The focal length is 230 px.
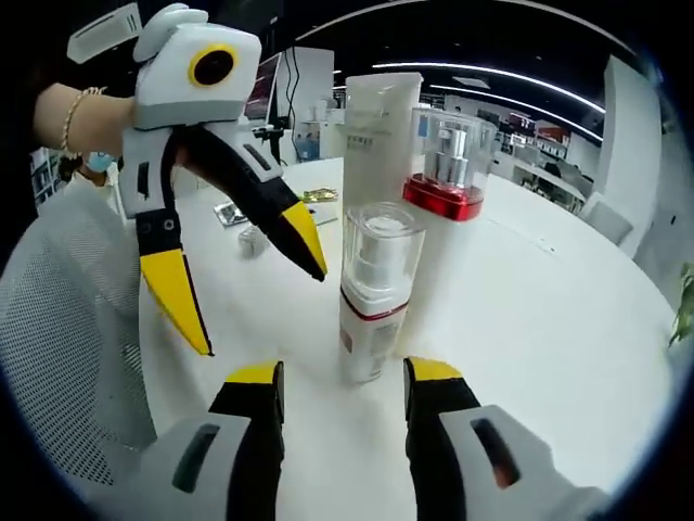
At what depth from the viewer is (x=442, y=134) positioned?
8.8cm

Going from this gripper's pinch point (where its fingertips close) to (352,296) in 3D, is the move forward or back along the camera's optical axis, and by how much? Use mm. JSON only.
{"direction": "back", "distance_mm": 26}

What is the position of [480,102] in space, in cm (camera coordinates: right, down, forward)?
(323.2, -374.8, 369.9)

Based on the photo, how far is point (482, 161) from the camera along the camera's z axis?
0.087 meters

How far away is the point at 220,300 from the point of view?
0.698ft

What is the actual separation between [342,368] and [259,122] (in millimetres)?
718

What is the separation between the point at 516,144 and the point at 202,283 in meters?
3.829

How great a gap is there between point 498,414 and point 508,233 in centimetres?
41.4

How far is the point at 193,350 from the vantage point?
0.161 m

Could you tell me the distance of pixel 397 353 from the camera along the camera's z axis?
0.168m

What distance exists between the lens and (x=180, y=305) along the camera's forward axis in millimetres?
75

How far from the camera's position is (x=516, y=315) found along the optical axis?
7.79 inches

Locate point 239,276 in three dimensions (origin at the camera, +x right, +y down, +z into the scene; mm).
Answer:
(-120, 17, 244)

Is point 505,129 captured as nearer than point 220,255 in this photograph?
No

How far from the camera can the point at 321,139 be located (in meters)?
3.424

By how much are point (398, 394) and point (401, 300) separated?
0.299ft

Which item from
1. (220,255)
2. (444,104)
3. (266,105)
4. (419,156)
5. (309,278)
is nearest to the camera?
(419,156)

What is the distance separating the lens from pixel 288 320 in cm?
19.8

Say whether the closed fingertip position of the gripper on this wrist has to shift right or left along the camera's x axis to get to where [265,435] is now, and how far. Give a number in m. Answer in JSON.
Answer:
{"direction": "left", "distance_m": 0.036}

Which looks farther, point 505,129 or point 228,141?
point 505,129

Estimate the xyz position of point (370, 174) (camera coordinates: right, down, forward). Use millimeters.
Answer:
(17, -54, 135)

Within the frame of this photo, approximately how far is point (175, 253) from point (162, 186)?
39 mm

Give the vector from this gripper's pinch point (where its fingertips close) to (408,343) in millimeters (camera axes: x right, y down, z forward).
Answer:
(36, 4, 27)

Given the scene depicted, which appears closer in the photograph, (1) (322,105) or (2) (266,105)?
(2) (266,105)

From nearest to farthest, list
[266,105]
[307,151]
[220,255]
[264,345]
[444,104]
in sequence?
[264,345], [220,255], [266,105], [307,151], [444,104]

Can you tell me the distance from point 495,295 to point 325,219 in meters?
0.267

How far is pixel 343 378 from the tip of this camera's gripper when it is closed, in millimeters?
43
